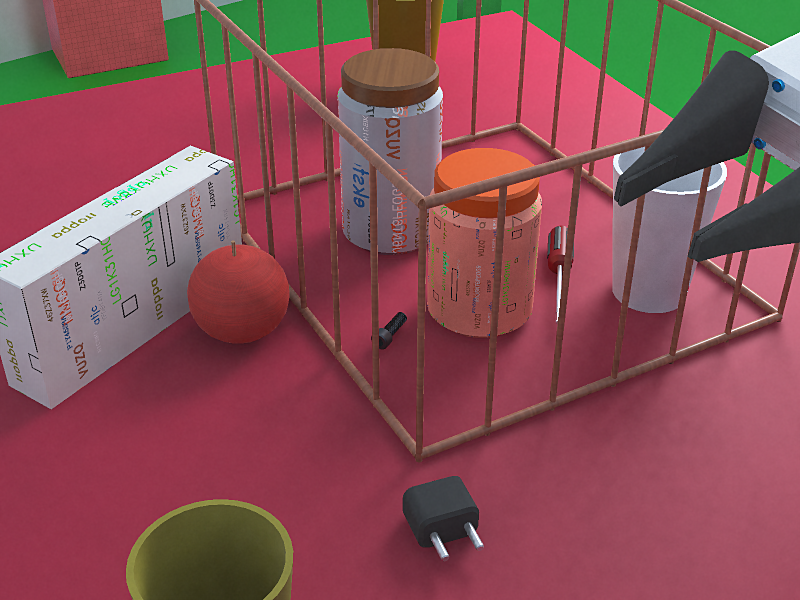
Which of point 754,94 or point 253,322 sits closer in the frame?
point 754,94

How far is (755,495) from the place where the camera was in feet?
1.961

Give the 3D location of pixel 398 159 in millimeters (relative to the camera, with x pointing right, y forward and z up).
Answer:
(-1, 736, 95)

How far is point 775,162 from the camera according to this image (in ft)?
8.877

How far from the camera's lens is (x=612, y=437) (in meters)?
0.635

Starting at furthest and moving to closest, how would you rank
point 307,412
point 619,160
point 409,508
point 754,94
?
point 619,160
point 307,412
point 409,508
point 754,94

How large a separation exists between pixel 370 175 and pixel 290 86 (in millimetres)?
97

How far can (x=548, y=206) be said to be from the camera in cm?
84.3

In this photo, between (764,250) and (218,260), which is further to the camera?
(764,250)

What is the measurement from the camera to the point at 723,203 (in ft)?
2.778

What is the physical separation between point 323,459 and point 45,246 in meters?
0.203

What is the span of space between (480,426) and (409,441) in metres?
0.043

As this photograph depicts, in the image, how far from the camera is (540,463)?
2.026 feet

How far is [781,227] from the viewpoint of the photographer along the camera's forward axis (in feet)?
1.229

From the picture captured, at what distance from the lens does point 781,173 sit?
266.1cm

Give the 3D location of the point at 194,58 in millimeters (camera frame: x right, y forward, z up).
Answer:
(-604, 3209, 710)

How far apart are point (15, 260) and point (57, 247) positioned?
2.5 cm
